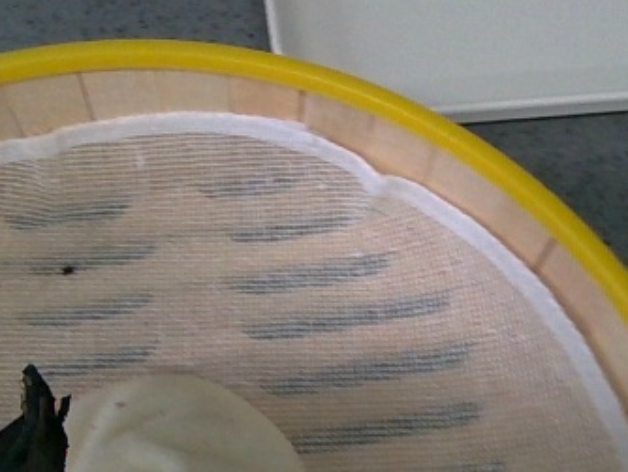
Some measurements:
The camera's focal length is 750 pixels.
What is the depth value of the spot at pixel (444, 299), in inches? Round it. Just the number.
7
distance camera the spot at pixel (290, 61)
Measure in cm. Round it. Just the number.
17
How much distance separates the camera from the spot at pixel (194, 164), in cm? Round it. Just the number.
18
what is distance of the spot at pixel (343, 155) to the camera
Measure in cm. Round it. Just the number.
17
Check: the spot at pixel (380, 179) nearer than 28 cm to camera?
yes
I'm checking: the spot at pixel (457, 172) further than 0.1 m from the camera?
yes
